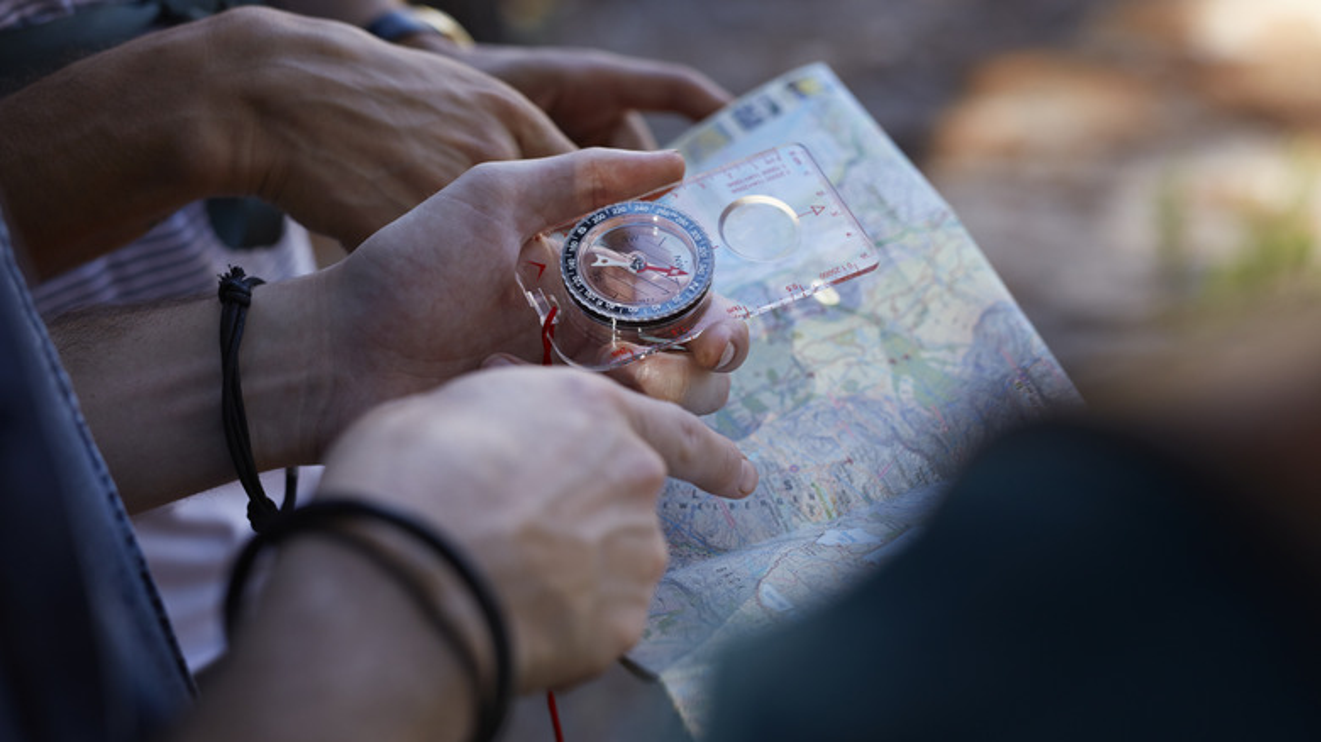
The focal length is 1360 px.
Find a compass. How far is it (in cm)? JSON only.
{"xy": [637, 265], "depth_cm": 42.9}
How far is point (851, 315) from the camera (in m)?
0.467
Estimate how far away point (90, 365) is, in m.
0.408
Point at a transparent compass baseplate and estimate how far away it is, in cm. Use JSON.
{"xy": [691, 260], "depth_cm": 42.5}
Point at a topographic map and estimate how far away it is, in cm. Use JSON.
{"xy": [839, 395], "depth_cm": 44.8}
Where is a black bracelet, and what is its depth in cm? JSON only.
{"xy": [234, 402], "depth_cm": 40.0}
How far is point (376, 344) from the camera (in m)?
0.412
